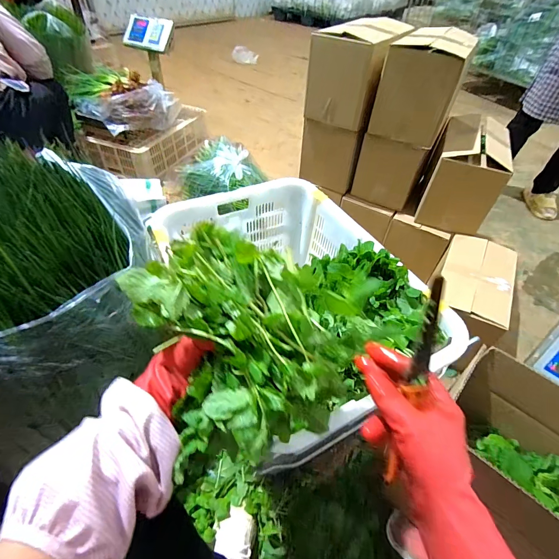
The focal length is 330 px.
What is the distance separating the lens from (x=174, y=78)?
2.25m

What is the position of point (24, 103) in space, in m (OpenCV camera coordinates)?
(-0.874, -0.603, 1.120)

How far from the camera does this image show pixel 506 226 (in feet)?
4.31

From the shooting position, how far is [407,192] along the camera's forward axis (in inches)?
39.15

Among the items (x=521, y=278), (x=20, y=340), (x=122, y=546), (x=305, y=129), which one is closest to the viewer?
(x=122, y=546)

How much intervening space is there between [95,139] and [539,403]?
1.71 meters

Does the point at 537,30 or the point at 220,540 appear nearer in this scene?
the point at 220,540

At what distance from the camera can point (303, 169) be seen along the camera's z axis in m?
1.13

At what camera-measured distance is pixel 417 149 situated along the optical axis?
0.92m

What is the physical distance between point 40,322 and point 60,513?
262mm

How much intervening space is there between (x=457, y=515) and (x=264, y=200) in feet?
2.74

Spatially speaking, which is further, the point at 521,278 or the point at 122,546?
the point at 521,278

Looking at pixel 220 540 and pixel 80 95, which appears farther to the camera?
pixel 80 95

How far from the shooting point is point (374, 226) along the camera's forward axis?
1.10m

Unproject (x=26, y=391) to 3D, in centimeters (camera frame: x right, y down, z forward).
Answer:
(-38.0, 16.9, 49.0)

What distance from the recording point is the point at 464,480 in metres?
0.26

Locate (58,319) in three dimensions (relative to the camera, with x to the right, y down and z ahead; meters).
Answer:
(-0.304, 0.055, 0.448)

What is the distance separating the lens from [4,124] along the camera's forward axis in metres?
1.08

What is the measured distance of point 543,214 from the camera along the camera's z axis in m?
1.35

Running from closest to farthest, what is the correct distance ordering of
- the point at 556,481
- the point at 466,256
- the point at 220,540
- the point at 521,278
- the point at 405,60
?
the point at 556,481, the point at 220,540, the point at 405,60, the point at 466,256, the point at 521,278

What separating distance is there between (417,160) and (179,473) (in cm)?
95.1

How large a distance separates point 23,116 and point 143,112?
1.328 ft

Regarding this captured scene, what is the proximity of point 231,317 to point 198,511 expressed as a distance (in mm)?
520
